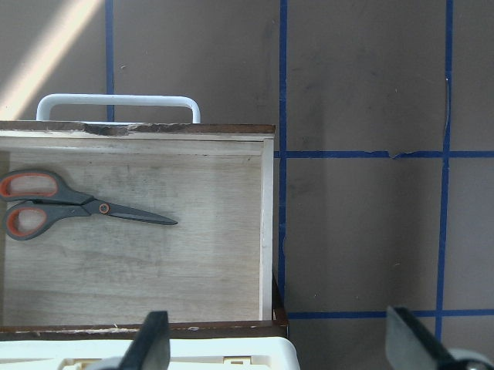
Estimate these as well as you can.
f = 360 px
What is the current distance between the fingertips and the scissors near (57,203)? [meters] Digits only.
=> 0.319
